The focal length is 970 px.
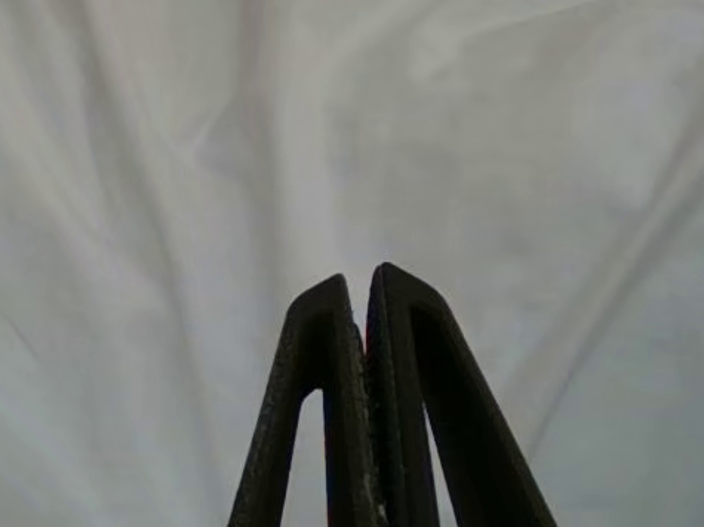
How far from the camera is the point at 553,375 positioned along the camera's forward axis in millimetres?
318

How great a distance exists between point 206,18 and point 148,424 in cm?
17.0

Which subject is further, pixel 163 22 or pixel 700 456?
pixel 163 22

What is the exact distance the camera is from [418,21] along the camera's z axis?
0.392 meters

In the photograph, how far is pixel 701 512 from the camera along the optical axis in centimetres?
33.6

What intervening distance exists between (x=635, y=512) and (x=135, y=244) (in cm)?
19.5

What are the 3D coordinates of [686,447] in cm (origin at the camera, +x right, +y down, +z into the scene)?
(11.2, 6.3, 32.9)

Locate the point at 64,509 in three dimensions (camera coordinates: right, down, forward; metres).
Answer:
(-0.099, 0.085, 0.321)

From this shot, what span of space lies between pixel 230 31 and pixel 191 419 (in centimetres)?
16.0

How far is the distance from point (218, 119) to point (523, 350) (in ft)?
0.464

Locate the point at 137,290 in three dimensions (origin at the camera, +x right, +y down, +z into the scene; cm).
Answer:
(-7.5, 1.0, 33.2)

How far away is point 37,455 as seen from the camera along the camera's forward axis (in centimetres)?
32.0

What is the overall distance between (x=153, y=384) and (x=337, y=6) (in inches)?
6.69

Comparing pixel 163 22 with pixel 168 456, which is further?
pixel 163 22

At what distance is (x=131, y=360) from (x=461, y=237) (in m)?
0.120

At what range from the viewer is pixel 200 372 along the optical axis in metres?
0.328

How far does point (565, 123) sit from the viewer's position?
338mm

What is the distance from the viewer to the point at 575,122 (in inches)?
13.29

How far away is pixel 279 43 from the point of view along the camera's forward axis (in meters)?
0.380

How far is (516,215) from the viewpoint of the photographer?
0.332 meters
